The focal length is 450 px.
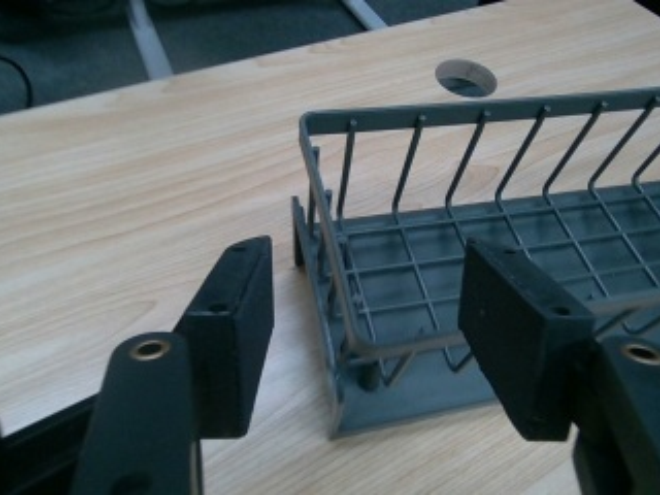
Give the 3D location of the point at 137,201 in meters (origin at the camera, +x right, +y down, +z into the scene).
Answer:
(-0.113, -0.027, 0.261)

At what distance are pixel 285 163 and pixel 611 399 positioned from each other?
0.812 feet

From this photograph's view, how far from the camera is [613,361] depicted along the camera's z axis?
0.064 metres

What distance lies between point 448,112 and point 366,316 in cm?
9.8

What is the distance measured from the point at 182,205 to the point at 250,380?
0.198 metres

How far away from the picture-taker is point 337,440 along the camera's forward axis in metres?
0.197

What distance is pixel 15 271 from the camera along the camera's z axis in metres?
0.230

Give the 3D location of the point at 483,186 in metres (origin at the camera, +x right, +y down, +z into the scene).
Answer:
(0.100, -0.040, 0.292)

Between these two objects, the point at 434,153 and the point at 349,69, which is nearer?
the point at 434,153

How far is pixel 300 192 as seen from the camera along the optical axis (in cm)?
27.6

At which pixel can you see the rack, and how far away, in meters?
(549, 238), 0.248 meters

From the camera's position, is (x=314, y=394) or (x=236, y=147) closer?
(x=314, y=394)

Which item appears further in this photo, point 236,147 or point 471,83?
point 471,83

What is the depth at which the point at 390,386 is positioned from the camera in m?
0.194

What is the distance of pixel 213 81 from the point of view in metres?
0.329

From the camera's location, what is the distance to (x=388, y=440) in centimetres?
19.9

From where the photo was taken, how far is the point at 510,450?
0.201 meters

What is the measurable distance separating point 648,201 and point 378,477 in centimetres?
21.9
